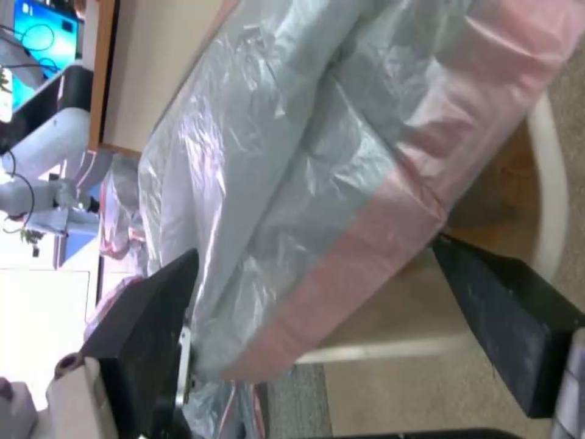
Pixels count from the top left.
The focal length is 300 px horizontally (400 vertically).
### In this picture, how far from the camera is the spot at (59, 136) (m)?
1.200 meters

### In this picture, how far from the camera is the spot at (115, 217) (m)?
1.100 meters

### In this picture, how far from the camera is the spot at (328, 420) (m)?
0.620 meters

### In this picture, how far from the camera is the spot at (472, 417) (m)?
0.394 meters

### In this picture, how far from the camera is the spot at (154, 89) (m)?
0.406 meters

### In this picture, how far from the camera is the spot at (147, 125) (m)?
0.454 meters

